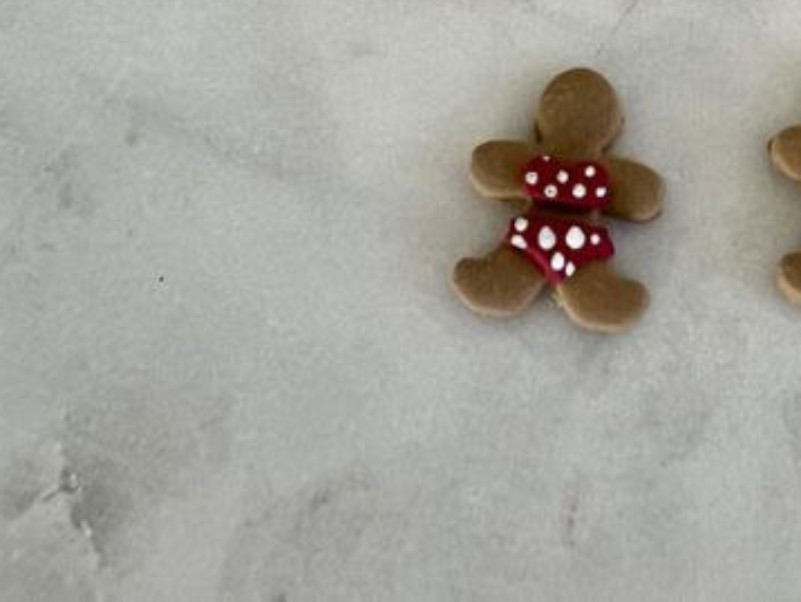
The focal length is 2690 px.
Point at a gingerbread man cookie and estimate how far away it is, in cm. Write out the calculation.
Position in the image: (562, 211)
Edges: (522, 312), (587, 70)
Size in pixels = sqrt((587 - 522)^2 + (312 - 70)^2) = 251 px
Actual size ≈ 2.3 cm
Depth = focal length * actual size / size in pixels = 2690 * 2.3 / 251 = 24.6 cm
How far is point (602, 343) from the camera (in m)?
0.248
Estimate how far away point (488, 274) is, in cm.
24.6
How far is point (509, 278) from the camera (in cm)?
24.6
